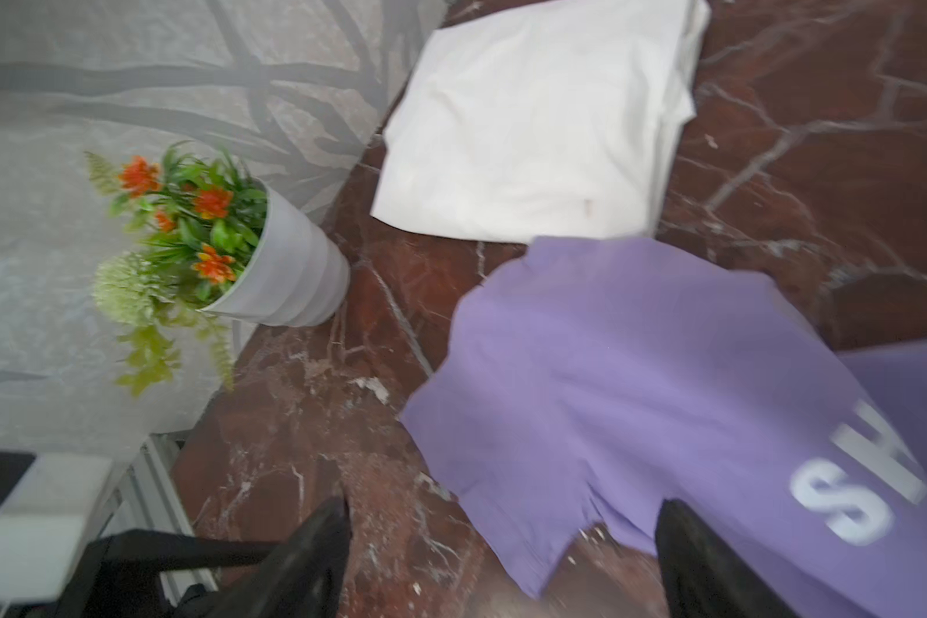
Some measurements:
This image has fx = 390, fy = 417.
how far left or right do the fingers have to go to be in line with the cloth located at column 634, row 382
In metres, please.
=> right 0.085
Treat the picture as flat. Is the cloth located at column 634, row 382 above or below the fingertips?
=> above
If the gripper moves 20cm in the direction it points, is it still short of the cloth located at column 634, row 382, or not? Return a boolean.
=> false
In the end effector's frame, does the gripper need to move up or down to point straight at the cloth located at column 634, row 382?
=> down
